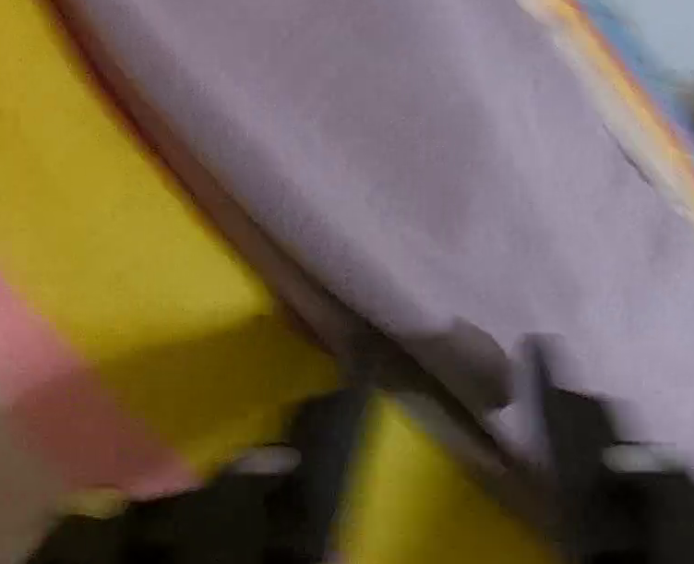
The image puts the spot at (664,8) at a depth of 130.6 centimeters.
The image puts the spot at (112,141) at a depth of 12.5 centimeters.
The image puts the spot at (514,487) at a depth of 14.0 centimeters.
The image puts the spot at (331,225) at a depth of 13.1 centimeters.
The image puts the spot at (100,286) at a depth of 11.4 centimeters.
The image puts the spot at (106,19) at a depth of 12.0 centimeters.
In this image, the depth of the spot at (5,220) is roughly 10.5 centimeters.
